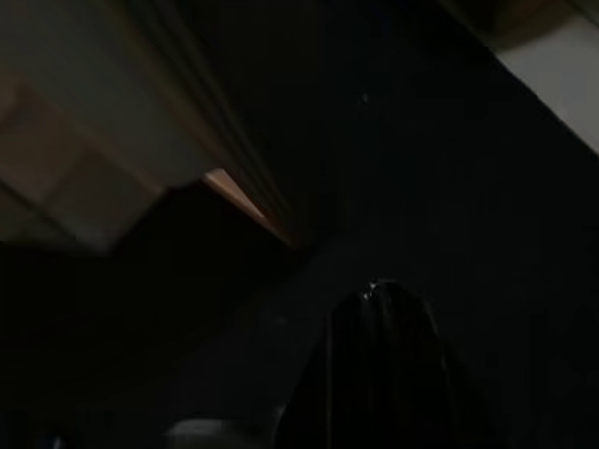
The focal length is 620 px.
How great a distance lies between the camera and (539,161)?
0.69 m

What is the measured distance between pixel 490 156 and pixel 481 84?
9.0 cm

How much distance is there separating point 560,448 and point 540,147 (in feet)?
1.06

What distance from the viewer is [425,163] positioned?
0.69 metres

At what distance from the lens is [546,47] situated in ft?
2.33

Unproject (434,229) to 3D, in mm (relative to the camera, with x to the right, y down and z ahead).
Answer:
(149, 6, 673)

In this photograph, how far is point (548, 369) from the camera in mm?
641

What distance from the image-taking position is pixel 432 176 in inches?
26.97

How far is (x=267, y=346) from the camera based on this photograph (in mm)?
650

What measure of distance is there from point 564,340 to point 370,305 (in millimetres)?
626

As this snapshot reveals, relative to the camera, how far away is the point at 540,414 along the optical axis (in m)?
0.63

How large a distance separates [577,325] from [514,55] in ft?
1.05

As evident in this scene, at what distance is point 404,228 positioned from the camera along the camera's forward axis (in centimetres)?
67.5

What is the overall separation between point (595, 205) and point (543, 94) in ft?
0.47

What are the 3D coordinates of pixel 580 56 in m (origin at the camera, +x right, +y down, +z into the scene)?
(0.335, -0.200, 0.707)

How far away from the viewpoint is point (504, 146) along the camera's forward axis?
69.1 cm

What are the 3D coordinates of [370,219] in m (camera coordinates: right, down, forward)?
(0.078, -0.005, 0.678)

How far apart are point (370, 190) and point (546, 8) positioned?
1.034 ft
